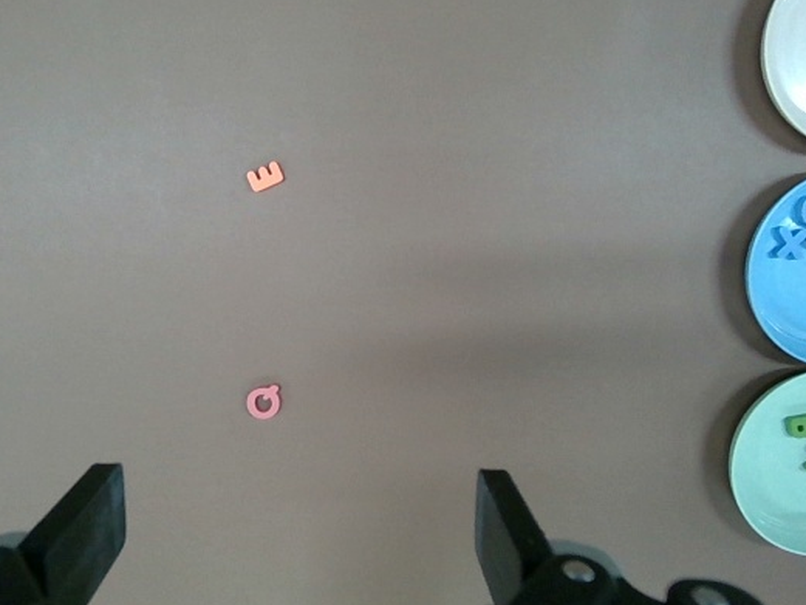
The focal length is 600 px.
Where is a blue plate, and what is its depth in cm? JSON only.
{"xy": [789, 249], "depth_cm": 59.5}
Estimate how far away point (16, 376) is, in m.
0.605
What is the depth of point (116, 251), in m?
0.593
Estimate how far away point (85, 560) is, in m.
0.130
